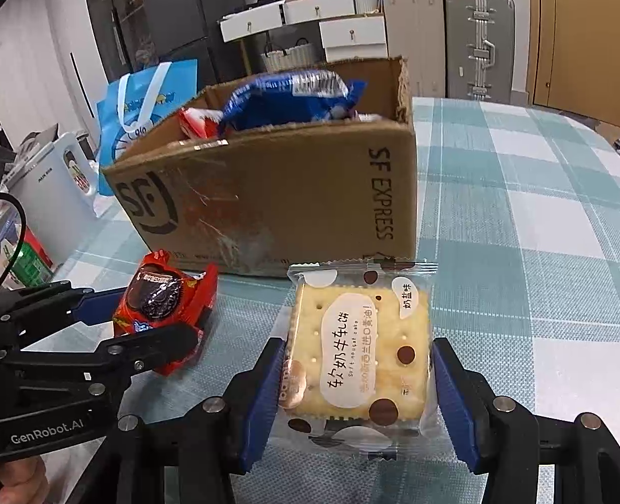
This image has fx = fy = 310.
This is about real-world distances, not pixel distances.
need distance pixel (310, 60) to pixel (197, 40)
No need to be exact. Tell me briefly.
Close to 844 millimeters.
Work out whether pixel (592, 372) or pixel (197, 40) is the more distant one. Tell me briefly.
Farther: pixel (197, 40)
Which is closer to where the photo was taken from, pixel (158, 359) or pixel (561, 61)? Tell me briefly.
Going with pixel (158, 359).
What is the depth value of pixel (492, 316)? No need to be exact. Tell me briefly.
Maybe 163 millimeters.
